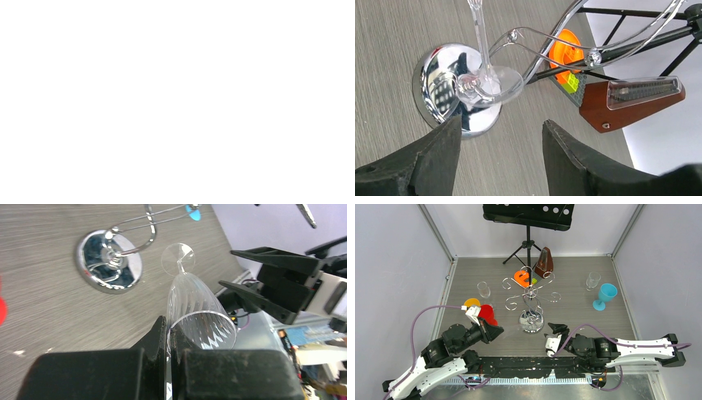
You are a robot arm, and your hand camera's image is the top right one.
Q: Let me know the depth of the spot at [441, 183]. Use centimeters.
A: 10.1 cm
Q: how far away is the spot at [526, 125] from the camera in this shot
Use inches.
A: 18.6 in
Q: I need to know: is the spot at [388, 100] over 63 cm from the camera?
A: no
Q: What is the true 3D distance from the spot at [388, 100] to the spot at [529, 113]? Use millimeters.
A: 256 mm
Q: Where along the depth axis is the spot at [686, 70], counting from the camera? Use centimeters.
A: 67.3 cm
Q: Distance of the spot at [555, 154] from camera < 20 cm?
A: yes
